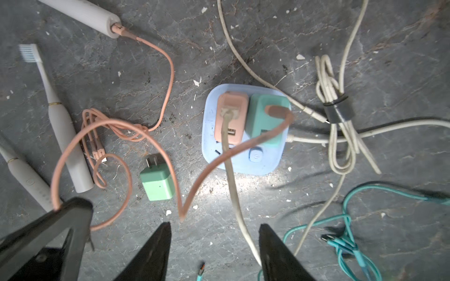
If tape were laid horizontally from the left edge of the picture, which would it reach using less tape, the loose green adapter near (157,184) or the pink adapter near (238,124)? The loose green adapter.
If you stood in front of the camera, facing it, which way, right or left, would you turn your head to look straight at the loose green adapter near (157,184)? Right.
In a re-render with exponential distance fog, which would show stronger contrast, the teal adapter near (264,121) or the loose green adapter near (157,184)? The teal adapter.
Do you agree or disagree: the gripper isn't to the left of the blue power strip in the wrist camera image. Disagree.
